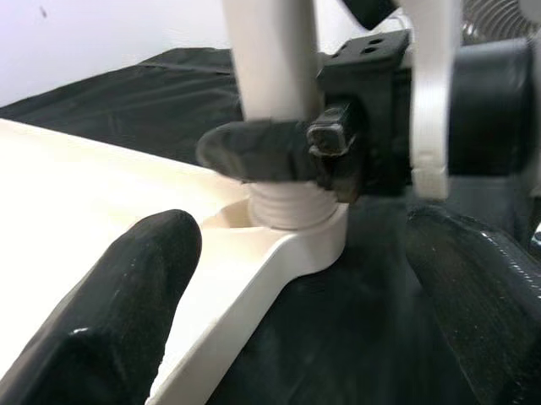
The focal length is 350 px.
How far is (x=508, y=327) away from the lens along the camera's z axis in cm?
6.1

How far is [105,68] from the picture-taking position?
1.911 feet

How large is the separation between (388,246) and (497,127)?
0.379 ft

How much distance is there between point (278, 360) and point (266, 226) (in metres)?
0.067

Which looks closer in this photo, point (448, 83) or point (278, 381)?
point (448, 83)

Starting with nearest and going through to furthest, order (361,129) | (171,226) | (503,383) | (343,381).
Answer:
1. (503,383)
2. (171,226)
3. (361,129)
4. (343,381)

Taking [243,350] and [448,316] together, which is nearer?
[448,316]

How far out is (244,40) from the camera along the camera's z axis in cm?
14.1

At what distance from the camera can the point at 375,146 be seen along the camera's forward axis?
0.119 m

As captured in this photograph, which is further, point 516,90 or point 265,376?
point 265,376

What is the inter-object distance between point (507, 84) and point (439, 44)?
0.024 metres

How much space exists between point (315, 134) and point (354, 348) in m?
0.107

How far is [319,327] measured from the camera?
0.174 metres

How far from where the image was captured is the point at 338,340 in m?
0.168

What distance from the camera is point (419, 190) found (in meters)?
0.117

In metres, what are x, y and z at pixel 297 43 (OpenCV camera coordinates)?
(0.009, -0.065, 0.139)

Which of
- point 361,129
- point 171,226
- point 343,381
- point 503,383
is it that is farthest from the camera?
point 343,381

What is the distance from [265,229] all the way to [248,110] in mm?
65

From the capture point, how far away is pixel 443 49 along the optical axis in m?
0.097

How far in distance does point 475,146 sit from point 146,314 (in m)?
0.106

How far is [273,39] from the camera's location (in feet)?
0.454

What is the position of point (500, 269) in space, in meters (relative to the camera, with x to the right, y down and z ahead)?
(0.042, 0.012, 0.063)

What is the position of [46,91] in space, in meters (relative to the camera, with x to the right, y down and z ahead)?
(-0.349, -0.170, 0.521)
